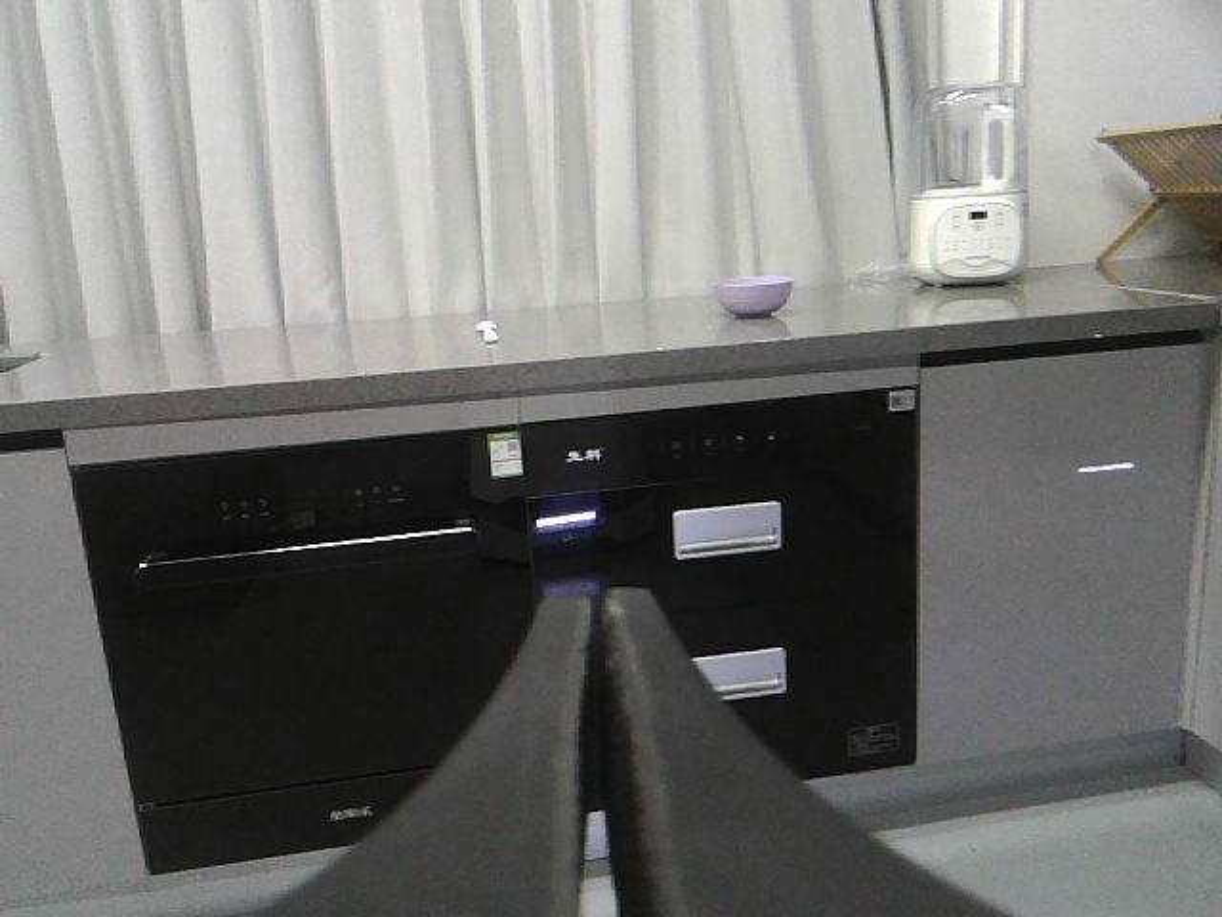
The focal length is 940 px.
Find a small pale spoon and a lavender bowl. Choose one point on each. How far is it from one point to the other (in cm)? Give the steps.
Small pale spoon: at (491, 331), depth ≈ 152.9 cm
Lavender bowl: at (755, 295), depth ≈ 151.6 cm
Offset across the image ≈ 42.9 cm
Depth offset = 152.9 - 151.6 = 1.3 cm
Distance = √(offset across the image² + depth offset²) = √(42.9² + 1.3²) = 42.9 cm
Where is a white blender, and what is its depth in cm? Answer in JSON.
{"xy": [969, 161], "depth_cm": 178.7}
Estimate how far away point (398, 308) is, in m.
1.894
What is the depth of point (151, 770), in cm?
132.7
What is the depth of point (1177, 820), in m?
1.516
